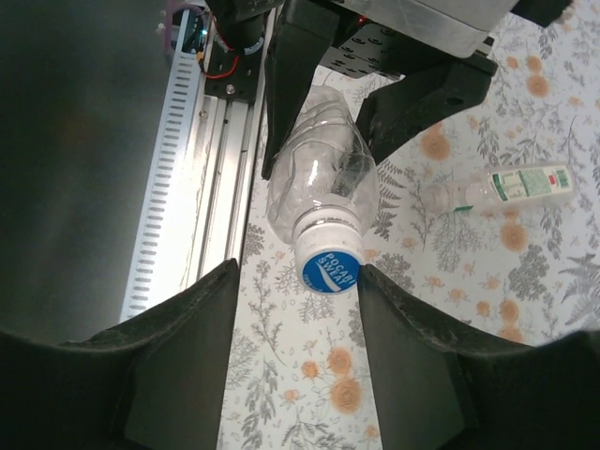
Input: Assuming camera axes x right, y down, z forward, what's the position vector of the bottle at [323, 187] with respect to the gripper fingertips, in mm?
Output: (12, -36, 23)
